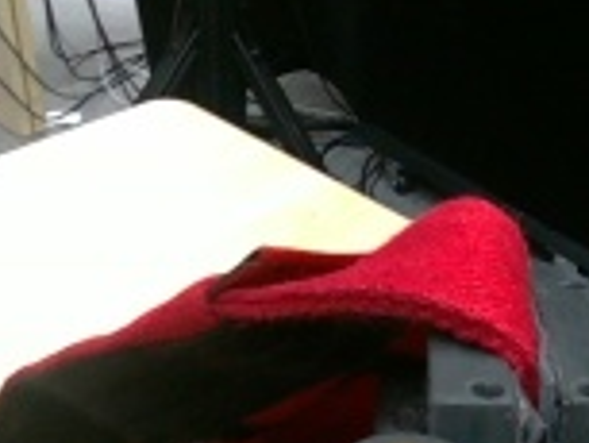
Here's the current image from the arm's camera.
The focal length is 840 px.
How far is the spot at (136, 32) from where the picture was taken? Report lengths in mm. Leave out the unit.
1906
Quick one: depth of the spot at (587, 140)? Report lengths in mm. Leave out the unit.
1071
I'm trying to tell which is farther from the camera, the spot at (28, 109) or the spot at (205, 78).
spot at (28, 109)
Which lies at a shorter distance from the camera: the spot at (17, 340) or the spot at (44, 63)?
spot at (17, 340)
For this image, determine the depth of the spot at (271, 159). Report lengths in mm. Leave out the unit.
583
